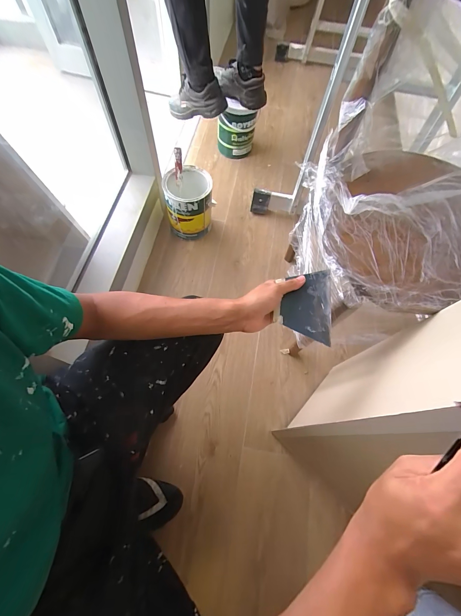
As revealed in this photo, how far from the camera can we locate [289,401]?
2.744ft

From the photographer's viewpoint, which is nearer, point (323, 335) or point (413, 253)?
point (323, 335)

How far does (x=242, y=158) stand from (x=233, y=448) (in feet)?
3.956

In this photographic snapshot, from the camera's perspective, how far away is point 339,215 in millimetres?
569

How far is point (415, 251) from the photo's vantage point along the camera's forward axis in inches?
21.30

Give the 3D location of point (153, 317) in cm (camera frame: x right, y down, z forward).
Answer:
(-12.6, 1.5, 43.2)

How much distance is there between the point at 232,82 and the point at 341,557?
1347 millimetres

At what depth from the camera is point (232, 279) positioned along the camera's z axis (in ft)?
3.324

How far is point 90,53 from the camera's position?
647mm

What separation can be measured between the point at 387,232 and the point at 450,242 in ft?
0.418

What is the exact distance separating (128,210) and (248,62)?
0.740 metres

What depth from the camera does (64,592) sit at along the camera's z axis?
372 mm

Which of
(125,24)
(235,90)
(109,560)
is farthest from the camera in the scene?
(235,90)

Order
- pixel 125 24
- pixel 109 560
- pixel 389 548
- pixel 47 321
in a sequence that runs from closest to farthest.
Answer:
pixel 389 548
pixel 47 321
pixel 109 560
pixel 125 24

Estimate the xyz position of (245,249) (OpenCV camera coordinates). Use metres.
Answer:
(0.057, -0.226, 1.032)

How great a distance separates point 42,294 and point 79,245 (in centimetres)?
81.3

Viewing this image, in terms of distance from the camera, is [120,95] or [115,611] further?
[120,95]

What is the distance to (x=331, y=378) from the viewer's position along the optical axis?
771 mm

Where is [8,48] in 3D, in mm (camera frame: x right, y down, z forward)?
(-1260, -1467, 1501)

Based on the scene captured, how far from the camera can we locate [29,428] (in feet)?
1.025

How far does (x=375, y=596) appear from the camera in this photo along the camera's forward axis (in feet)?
0.667

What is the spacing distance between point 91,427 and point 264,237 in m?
0.856

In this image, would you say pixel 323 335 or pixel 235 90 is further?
pixel 235 90
